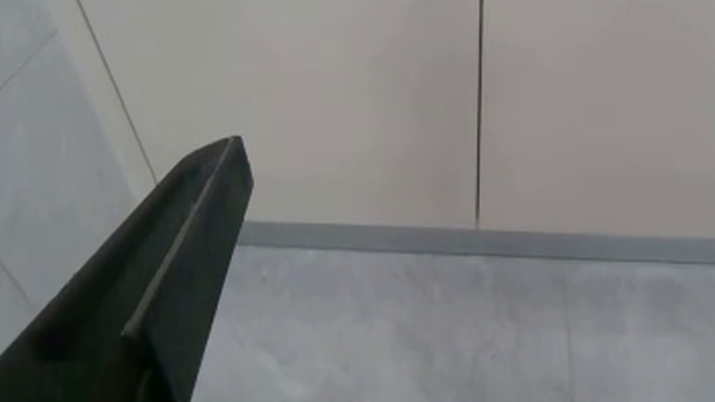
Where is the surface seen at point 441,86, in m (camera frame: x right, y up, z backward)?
(0.095, 0.127, -0.723)

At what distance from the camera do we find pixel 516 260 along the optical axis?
3.234 feet

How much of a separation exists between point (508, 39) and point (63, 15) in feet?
1.52

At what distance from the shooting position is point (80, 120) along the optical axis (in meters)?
0.80

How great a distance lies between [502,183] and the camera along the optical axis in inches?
32.24

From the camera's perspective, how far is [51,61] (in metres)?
0.74

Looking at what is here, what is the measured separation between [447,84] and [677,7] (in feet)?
0.82

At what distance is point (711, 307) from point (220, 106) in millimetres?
722

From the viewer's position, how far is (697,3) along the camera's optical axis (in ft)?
1.97

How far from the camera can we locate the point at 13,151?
691mm

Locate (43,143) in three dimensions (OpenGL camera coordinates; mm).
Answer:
(-322, 61, -735)

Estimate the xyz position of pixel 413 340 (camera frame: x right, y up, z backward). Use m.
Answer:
(0.081, -0.194, -0.927)

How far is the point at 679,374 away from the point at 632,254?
0.19 m

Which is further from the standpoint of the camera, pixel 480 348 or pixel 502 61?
pixel 480 348

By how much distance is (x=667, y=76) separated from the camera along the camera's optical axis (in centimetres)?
66.6

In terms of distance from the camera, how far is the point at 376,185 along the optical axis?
0.85 metres

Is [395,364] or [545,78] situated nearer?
[545,78]

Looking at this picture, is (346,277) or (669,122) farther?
(346,277)

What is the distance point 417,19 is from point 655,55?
25.1cm

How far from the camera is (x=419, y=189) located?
849mm

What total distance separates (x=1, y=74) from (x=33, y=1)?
9.0 centimetres
